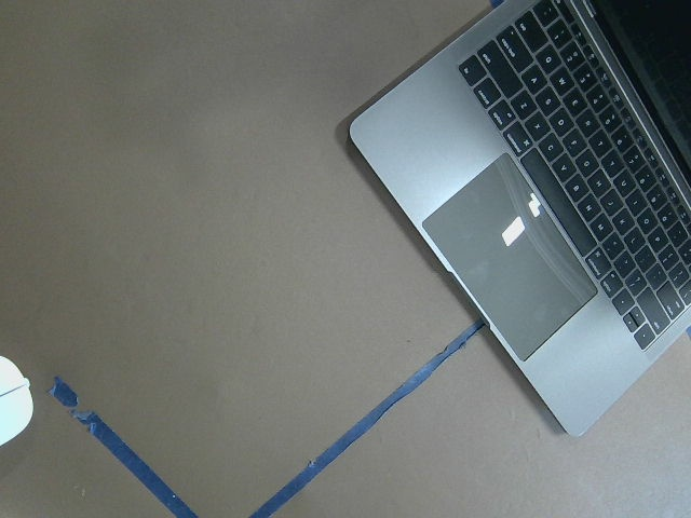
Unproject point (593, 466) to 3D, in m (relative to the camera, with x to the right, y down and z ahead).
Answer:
(0.206, 0.171, 0.417)

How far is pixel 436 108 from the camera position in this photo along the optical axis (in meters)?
0.356

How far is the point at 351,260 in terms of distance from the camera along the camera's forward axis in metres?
0.351

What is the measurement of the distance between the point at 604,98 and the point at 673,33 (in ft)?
0.227

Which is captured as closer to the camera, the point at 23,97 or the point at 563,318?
the point at 23,97

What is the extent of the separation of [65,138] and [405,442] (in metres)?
0.306

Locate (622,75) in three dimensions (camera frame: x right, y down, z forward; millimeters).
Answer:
(216, -146, 391)

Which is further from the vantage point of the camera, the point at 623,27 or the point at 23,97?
the point at 623,27

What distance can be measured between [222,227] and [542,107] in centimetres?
25.0

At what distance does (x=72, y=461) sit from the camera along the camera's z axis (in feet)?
1.040

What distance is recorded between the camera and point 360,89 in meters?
0.343

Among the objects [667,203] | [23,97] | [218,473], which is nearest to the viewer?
[23,97]

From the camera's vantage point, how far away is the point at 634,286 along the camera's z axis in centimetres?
40.8

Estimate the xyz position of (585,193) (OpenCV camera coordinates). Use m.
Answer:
(0.186, -0.053, 0.390)

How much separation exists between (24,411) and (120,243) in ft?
0.373

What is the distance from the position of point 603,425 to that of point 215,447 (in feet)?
1.020

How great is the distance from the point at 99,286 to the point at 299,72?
0.188 m

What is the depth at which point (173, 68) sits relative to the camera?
0.313m

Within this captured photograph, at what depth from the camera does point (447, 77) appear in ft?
1.168

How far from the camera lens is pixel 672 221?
412 mm

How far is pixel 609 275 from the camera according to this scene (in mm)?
401

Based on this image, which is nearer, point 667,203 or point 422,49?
point 422,49

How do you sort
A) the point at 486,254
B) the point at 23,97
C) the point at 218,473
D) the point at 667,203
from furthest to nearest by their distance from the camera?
the point at 667,203
the point at 486,254
the point at 218,473
the point at 23,97
